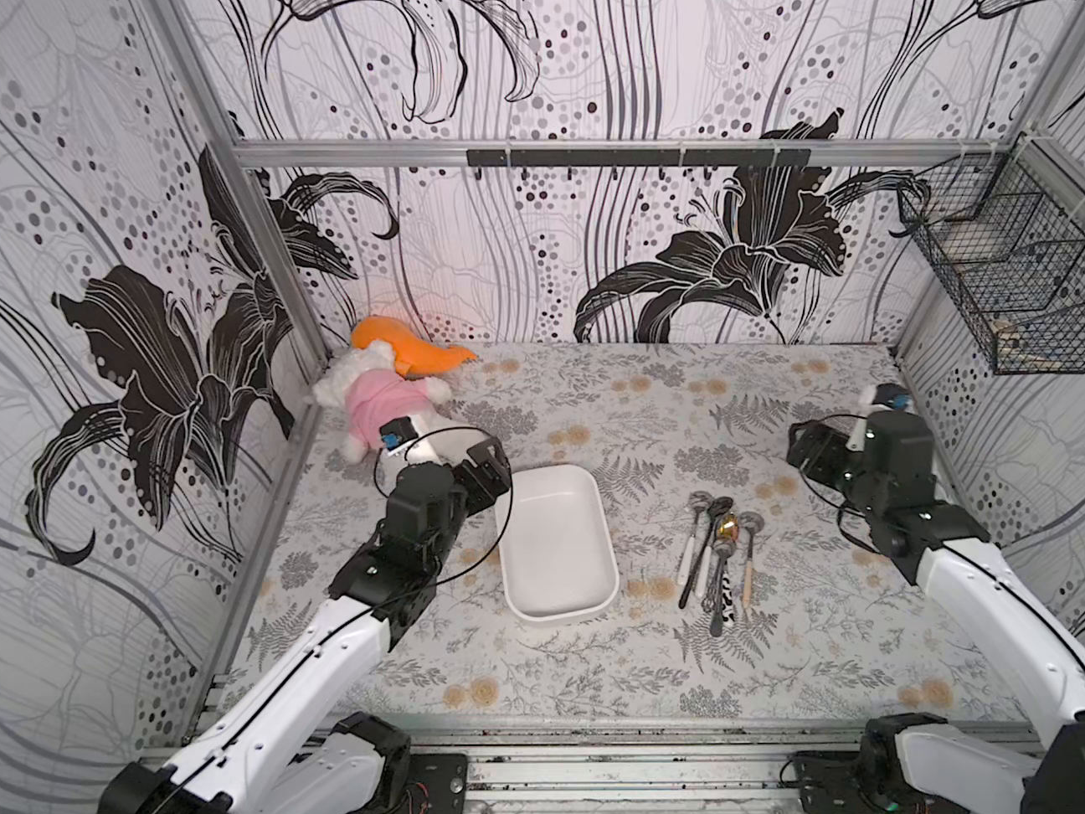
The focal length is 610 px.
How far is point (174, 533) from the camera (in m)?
0.840
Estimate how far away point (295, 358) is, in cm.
119.4
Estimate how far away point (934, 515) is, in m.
0.598
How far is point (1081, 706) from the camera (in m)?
0.423
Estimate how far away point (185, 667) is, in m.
0.875
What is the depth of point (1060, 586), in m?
0.868
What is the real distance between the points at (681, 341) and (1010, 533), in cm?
65.2
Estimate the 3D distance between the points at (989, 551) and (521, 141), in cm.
81.3
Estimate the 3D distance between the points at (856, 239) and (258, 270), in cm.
105.0
